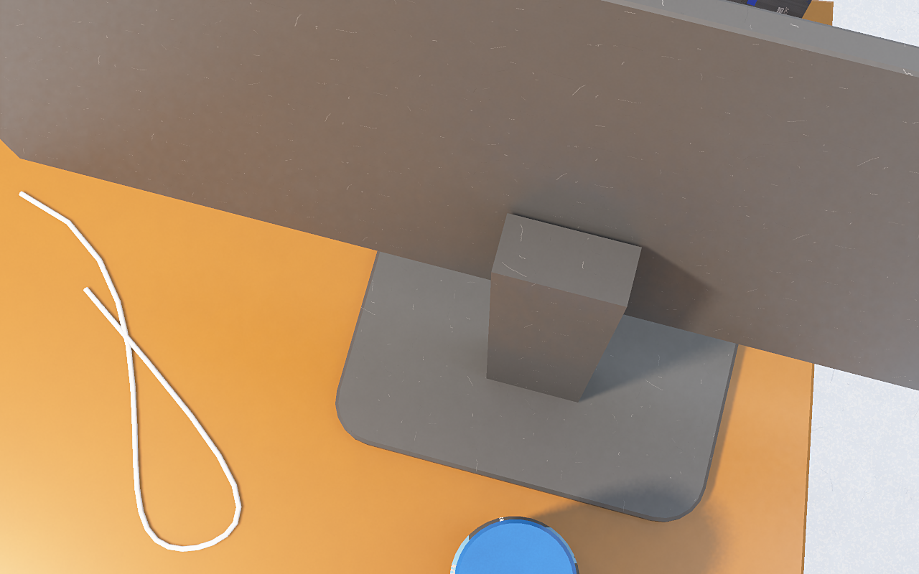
### Find the distance between the monitor near (548, 149) and the camera. Use millimeters.
About 476 mm.

### which is deeper the spot at pixel (271, 341) or the spot at pixel (809, 135)
The spot at pixel (271, 341).

### Is the spot at pixel (209, 184) located more distant from the camera compared to the spot at pixel (367, 395)?
No.

### In this picture, how far from the camera is the spot at pixel (469, 278), in millimeters?
About 831 mm.

